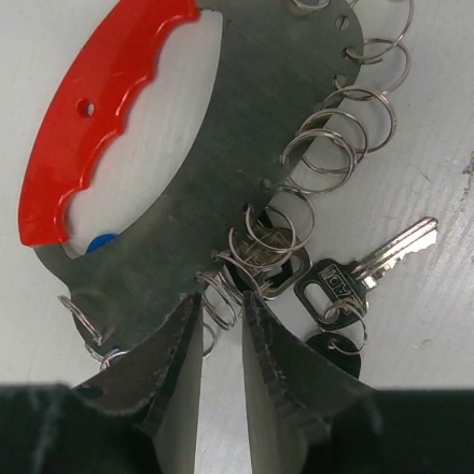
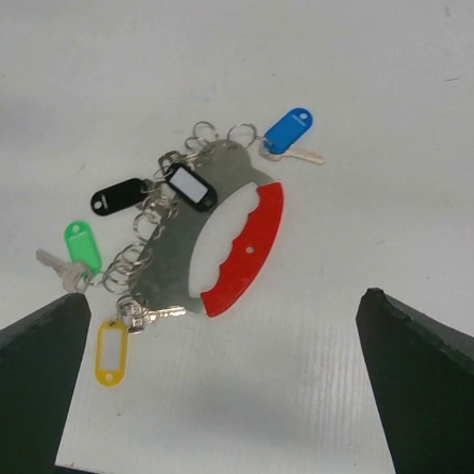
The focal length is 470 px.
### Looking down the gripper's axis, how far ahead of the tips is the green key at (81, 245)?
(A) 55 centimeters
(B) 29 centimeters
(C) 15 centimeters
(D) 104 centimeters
(C)

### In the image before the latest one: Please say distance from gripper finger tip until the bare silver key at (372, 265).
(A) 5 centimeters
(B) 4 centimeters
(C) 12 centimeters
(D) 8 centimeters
(A)

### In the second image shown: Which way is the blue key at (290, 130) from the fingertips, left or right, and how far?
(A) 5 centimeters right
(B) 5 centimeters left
(A)

